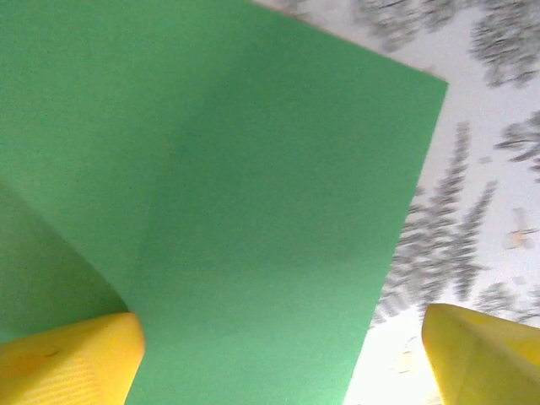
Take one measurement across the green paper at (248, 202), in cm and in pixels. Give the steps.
Physical span ≈ 11.0 cm
Edge pixels: (28, 202), (408, 202)
Apparent span = 408 - 28 = 380 px
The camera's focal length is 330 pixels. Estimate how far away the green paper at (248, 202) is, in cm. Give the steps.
Distance = focal length · physical span / apparent span = 330 · 11.0 / 380 = 9.6 cm
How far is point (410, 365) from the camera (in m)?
0.133
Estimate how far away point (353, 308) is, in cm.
11.4
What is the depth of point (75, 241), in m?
0.083
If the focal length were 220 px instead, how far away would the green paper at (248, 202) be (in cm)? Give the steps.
Distance = focal length · physical span / apparent span = 220 · 11.0 / 380 = 6.4 cm
